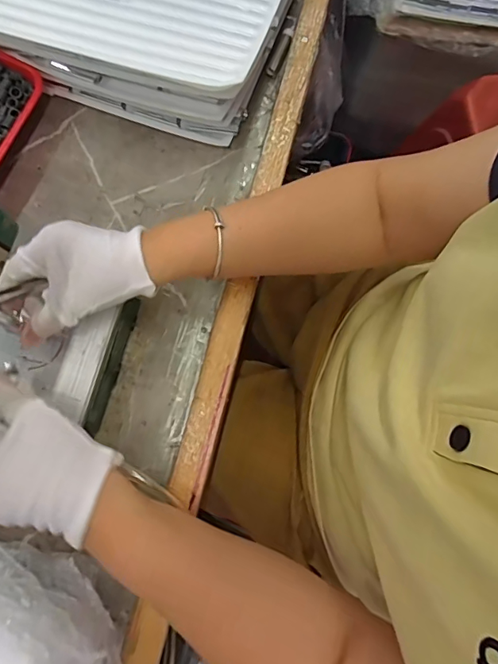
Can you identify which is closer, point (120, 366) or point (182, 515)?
point (182, 515)

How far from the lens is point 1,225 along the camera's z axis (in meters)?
0.21

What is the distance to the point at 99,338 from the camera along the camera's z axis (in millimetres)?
399

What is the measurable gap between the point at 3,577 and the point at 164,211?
32.3 cm

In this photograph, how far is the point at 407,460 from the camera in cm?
27.9

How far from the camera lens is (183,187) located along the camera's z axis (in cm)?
47.3

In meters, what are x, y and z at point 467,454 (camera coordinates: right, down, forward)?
(0.102, 0.053, 0.246)

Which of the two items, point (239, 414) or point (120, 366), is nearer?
point (120, 366)

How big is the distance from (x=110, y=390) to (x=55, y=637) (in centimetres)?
18.0

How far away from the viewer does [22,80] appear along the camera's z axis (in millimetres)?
448

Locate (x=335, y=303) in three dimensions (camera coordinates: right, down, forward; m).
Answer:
(0.090, -0.040, 0.512)

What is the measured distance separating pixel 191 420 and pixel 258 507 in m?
0.14

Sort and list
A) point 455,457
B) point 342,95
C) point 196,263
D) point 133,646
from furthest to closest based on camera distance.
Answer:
point 342,95, point 133,646, point 196,263, point 455,457

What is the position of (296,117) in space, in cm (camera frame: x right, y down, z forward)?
(4.9, -23.2, 46.2)

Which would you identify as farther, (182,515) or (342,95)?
(342,95)

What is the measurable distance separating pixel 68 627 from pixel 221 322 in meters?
0.24

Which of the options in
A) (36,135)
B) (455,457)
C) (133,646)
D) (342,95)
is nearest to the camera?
(455,457)

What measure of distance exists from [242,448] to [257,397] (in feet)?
0.20

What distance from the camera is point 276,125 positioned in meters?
0.46

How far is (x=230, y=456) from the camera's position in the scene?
513mm

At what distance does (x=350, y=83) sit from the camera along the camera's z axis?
3.077 ft

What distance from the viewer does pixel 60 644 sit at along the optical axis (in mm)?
304

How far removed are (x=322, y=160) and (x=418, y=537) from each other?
1066mm
